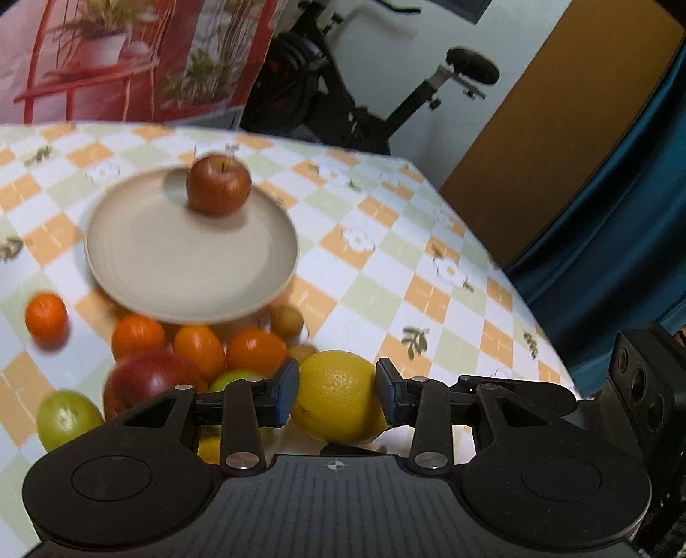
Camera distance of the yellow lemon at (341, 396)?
The range from the camera to the yellow lemon at (341, 396) is 0.15 m.
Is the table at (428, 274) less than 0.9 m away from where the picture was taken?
Yes
